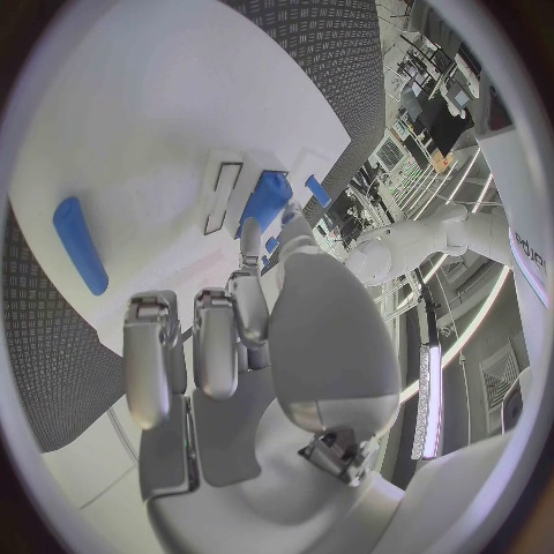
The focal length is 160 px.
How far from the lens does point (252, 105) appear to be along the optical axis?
77mm

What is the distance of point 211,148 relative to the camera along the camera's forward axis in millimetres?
82

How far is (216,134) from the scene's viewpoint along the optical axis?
0.08 meters

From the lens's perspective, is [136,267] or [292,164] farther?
[292,164]

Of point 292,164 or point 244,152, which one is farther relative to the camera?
point 292,164

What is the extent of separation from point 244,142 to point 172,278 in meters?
0.13

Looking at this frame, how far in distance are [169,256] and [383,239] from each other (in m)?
0.41

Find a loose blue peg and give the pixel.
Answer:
(79,245)

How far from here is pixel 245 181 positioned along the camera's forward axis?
11.0 centimetres

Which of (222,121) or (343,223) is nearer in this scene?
(222,121)

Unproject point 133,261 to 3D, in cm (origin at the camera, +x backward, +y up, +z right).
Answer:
(-8.9, 0.9, -10.3)

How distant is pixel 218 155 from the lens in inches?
3.50

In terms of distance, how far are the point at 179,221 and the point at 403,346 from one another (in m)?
3.02

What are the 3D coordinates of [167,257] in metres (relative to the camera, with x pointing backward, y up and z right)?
(-0.120, 0.013, -0.092)

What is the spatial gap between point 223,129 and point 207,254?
115mm

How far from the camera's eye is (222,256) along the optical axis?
0.20m

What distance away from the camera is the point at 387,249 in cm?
30.0

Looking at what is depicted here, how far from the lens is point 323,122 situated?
14.1 centimetres
